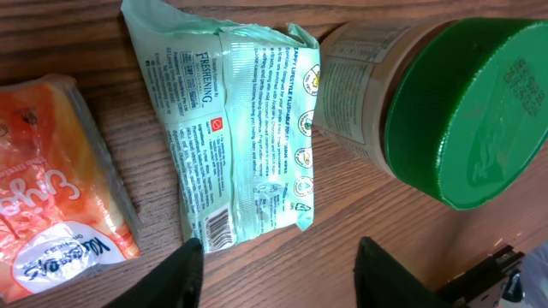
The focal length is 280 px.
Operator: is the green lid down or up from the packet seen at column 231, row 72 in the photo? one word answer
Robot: down
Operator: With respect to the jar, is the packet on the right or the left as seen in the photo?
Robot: left
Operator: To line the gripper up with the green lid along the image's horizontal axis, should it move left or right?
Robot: right
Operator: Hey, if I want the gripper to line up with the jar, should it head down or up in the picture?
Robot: up
